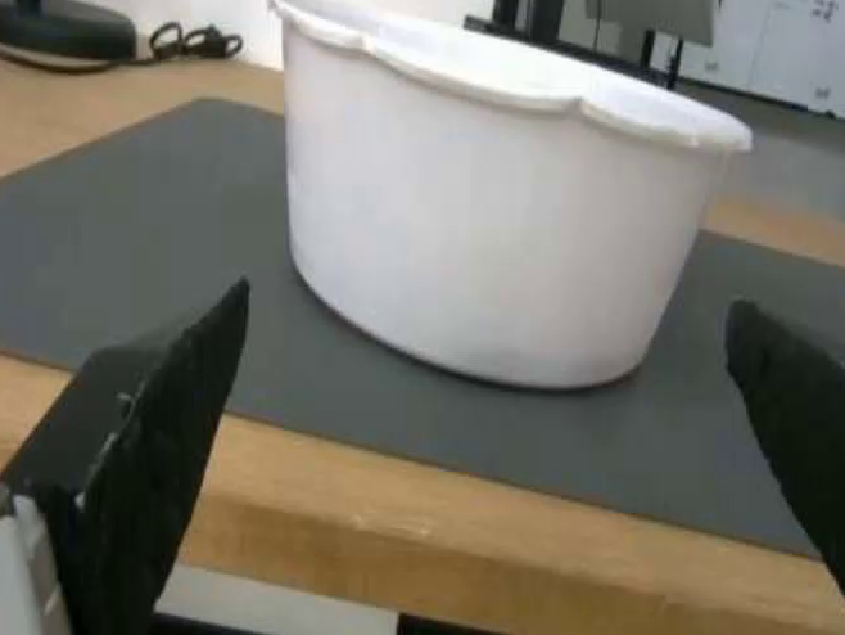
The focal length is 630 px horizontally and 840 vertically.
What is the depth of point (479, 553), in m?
0.206
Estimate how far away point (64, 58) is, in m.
0.584
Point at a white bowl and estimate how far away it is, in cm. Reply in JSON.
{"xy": [500, 197], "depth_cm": 22.5}
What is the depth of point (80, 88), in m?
0.512
